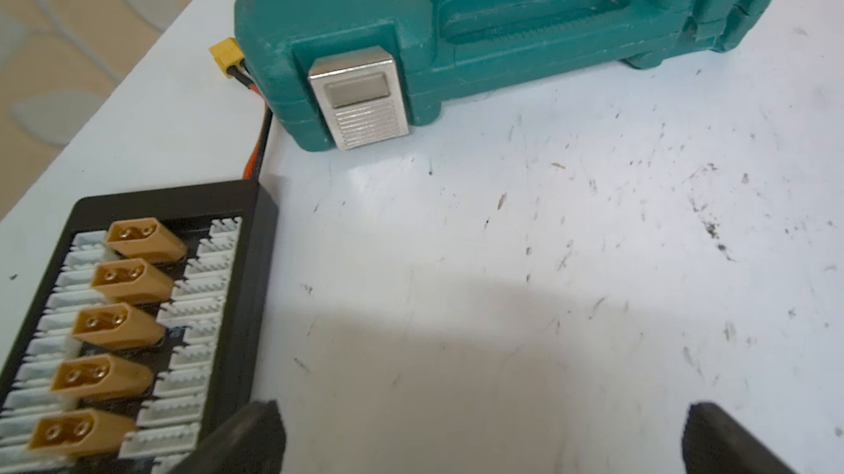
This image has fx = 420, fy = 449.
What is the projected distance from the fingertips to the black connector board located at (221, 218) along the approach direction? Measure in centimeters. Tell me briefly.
About 7.0 cm along the axis.

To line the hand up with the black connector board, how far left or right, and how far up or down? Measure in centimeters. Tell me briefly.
You'd go 9.6 cm left and 1.0 cm up.

